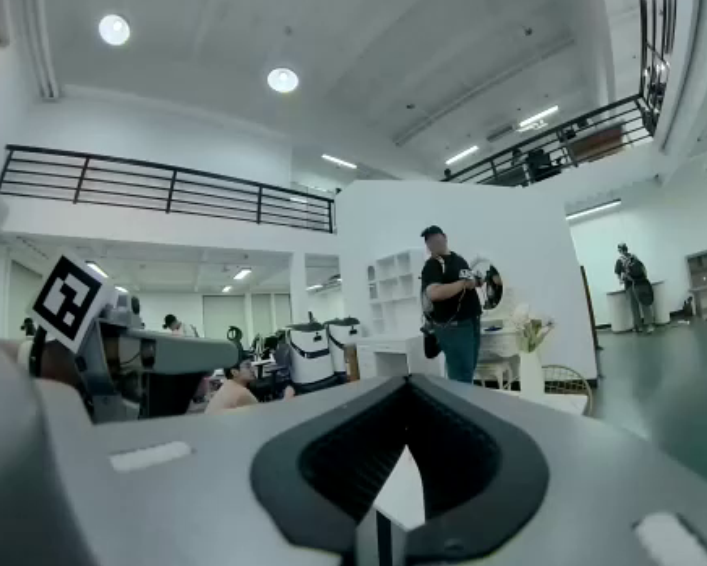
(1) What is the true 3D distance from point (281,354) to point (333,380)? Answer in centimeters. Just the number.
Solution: 83.9
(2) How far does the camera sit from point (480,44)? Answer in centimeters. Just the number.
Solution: 311.5
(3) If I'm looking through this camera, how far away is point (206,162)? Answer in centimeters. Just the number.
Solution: 406.8
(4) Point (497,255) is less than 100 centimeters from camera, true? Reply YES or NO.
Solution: NO
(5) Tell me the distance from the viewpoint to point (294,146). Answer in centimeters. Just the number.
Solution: 539.9
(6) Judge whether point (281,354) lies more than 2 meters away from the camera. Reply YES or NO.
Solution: YES
